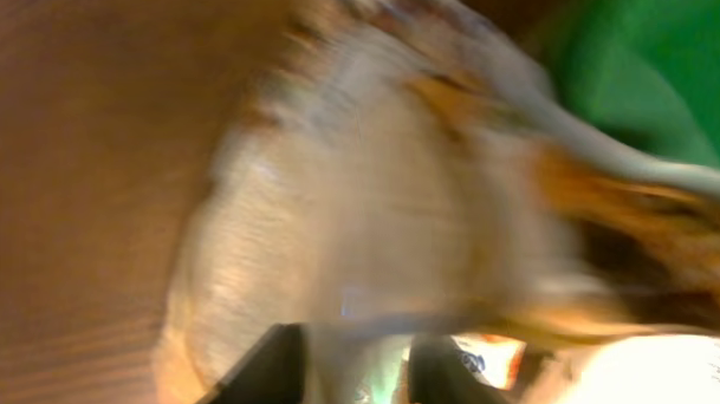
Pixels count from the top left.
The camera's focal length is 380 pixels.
> Judge whether pixel <601, 363> lies more than 50 mm away from the camera. Reply YES or NO.
YES
> What depth does the camera see pixel <311, 232> at? A rough figure will do. Tell me briefly.
Seen from the camera, pixel <311, 232> lies at a depth of 171 mm.
> What depth does the camera see pixel <268, 272> at? A rough figure will do. Tell me briefly.
The estimated depth of pixel <268, 272> from the camera is 182 mm.
> Looking at this photo, would you say pixel <43, 201> is nearer to the camera than pixel <255, 15>? Reply YES or NO.
NO
